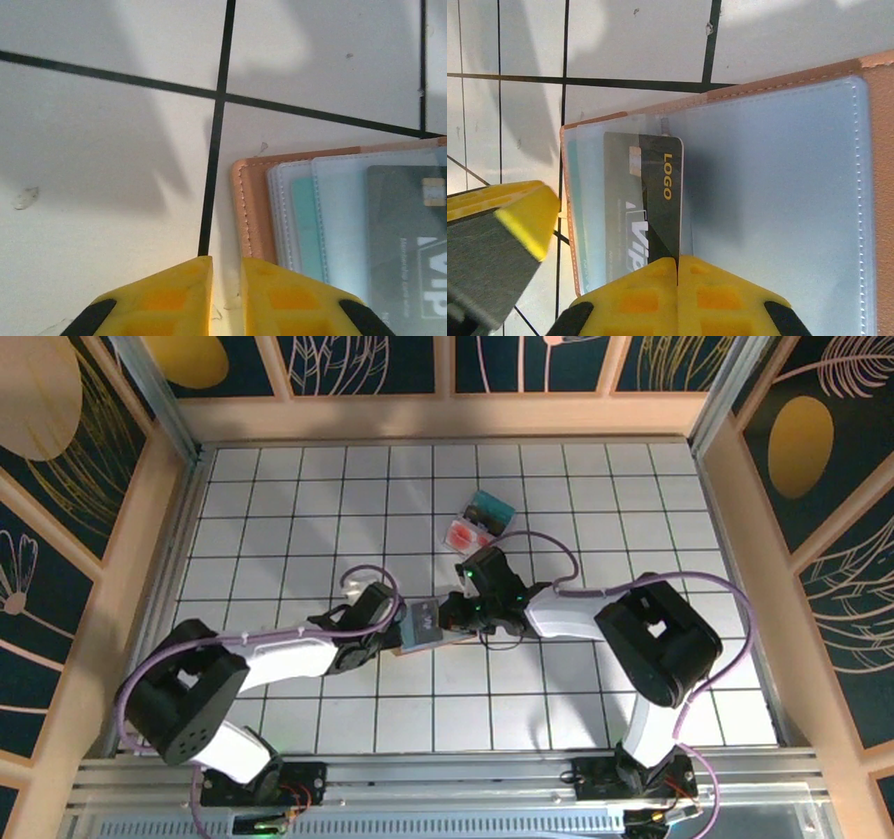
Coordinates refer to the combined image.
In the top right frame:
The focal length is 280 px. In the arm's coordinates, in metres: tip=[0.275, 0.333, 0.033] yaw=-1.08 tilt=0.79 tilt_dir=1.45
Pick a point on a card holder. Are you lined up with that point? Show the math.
Card holder: pixel (879, 175)
Spot straight below the gripper: (709, 256)
Offset right in the picture ≈ 0.054 m
Offset up in the picture ≈ 0.033 m
Picture right, in the arm's axes = (cos(yaw), sin(yaw)) = (cos(-1.08), sin(-1.08)) = (0.471, -0.882)
Picture up, in the arm's axes = (-sin(yaw), cos(yaw)) = (0.882, 0.471)
Move = offset right × picture right + offset up × picture up = 0.054 × (0.471, -0.882) + 0.033 × (0.882, 0.471) = (0.055, -0.032) m
Goal = tip + move = (0.275, 0.333) + (0.055, -0.032) = (0.330, 0.301) m
Length of the move = √(0.055² + (-0.032)²) = 0.064 m
Lined up (within 0.02 m)? 0.064 ≥ 0.02, so no
